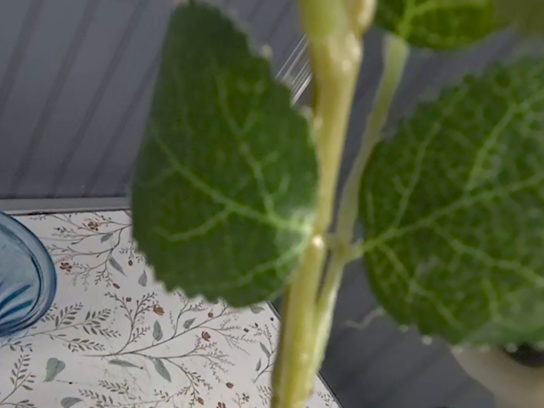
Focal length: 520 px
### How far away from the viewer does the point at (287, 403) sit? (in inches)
Depth: 3.1 inches.

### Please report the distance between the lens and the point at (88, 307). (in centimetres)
Approximately 61.4 centimetres.

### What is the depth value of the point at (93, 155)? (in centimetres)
Roughly 73.6 centimetres from the viewpoint.

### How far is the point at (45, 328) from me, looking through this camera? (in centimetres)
I'd estimate 55.7 centimetres.

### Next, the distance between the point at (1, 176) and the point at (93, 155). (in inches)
Estimated: 4.8 inches.

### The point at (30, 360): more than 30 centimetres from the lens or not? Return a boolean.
true

